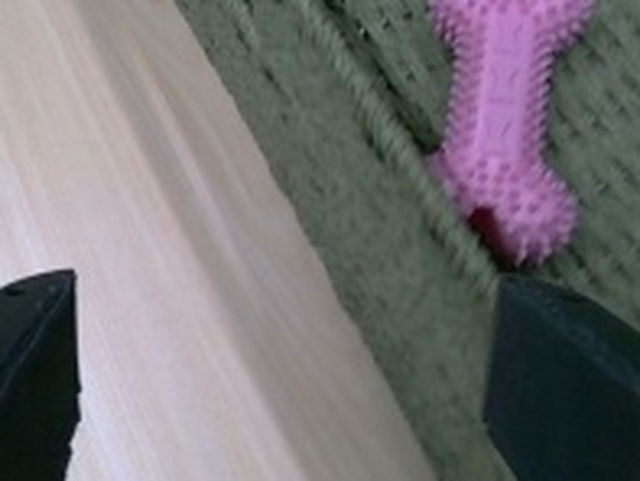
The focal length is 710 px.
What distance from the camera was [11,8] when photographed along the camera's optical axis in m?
0.318

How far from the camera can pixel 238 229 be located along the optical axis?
0.902 feet

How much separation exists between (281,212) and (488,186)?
0.256 ft

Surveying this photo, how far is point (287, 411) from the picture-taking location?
0.250 m

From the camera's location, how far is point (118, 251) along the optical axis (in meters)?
0.272

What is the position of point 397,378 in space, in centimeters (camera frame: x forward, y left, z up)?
(23.4, -2.4, -4.5)

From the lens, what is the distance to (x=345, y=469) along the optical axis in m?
0.242

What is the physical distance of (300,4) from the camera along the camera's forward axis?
16.4 centimetres

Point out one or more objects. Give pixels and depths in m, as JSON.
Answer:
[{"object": "toy", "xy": [505, 99], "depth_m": 0.256}]

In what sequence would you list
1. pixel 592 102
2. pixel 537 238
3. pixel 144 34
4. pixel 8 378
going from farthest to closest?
pixel 144 34
pixel 592 102
pixel 537 238
pixel 8 378

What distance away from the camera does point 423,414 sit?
0.222m

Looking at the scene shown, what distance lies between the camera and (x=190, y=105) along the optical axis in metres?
0.296

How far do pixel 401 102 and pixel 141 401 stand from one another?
0.506 feet

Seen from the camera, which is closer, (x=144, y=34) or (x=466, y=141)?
(x=466, y=141)

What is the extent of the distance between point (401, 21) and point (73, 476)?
0.222 metres

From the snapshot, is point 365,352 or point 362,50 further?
point 362,50

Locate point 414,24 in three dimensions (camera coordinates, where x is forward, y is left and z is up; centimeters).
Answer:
(30.4, -3.7, 8.9)

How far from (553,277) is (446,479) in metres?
0.083
